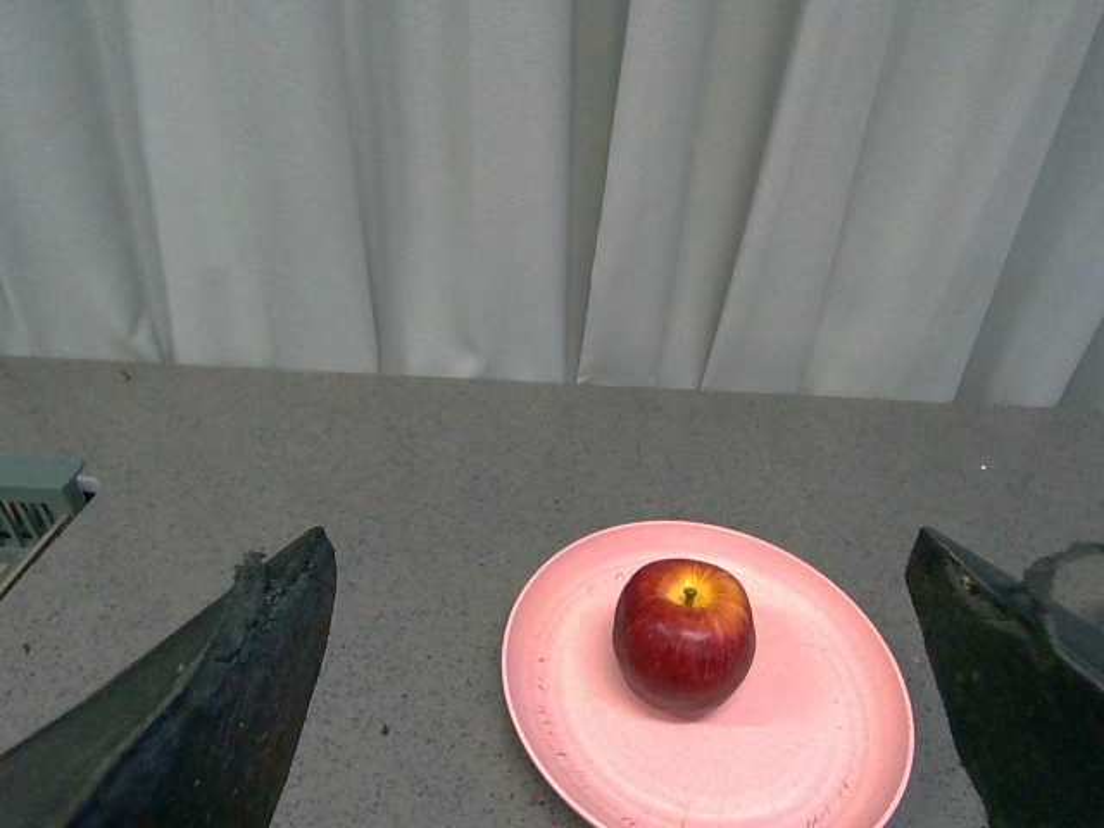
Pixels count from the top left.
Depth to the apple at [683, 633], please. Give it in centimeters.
34.8 centimeters, roughly.

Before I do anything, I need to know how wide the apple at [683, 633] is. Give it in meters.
Probably around 0.074 meters.

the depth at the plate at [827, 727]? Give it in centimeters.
The camera is 38.1 centimeters from the plate at [827, 727].

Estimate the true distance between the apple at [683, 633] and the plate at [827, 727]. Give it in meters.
About 0.113 meters.

